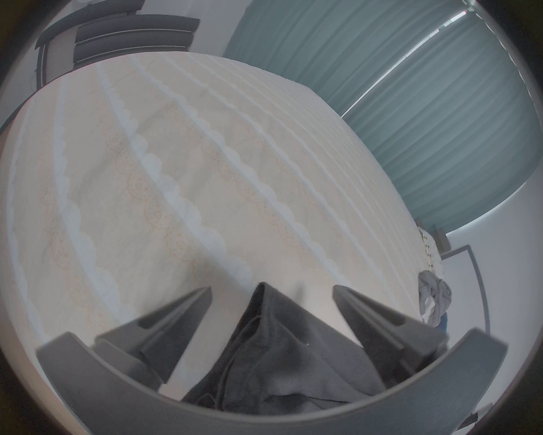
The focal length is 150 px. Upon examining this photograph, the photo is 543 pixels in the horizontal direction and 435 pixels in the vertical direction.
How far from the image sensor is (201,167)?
0.126m

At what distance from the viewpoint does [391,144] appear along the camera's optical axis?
995 mm

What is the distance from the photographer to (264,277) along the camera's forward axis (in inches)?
4.52

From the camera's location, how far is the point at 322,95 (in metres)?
1.061

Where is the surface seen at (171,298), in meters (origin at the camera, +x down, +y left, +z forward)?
(0.051, 0.062, 0.075)

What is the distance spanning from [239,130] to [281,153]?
0.066m

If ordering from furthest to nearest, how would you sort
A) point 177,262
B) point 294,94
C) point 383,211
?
1. point 294,94
2. point 383,211
3. point 177,262

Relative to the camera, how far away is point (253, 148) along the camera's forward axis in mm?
176

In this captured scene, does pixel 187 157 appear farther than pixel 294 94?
No

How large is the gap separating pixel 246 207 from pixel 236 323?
96 millimetres

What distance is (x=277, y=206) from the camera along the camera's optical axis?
155 mm

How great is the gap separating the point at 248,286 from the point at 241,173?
0.356 feet

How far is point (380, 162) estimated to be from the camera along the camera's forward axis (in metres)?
1.139

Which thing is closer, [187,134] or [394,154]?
[187,134]

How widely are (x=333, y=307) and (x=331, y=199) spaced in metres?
0.158

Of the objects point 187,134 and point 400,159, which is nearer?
point 187,134

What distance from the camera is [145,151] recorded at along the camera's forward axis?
0.100 metres

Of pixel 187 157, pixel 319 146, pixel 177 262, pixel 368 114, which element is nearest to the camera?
pixel 177 262

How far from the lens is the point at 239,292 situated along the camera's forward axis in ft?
0.328

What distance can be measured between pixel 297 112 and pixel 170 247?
0.426m

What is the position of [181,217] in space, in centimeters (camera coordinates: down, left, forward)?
(0.0, 6.6, 10.0)

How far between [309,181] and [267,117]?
0.150m

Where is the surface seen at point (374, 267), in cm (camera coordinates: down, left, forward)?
(8.9, -18.5, 21.9)
